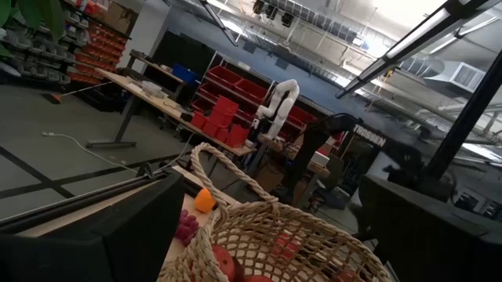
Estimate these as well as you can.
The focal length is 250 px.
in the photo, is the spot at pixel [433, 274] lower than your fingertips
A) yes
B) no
A
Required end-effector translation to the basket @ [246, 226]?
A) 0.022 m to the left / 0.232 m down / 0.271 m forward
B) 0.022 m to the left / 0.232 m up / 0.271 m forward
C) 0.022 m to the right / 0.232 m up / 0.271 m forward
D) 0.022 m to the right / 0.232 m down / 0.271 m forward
A
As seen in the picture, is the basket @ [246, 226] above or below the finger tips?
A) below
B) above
A
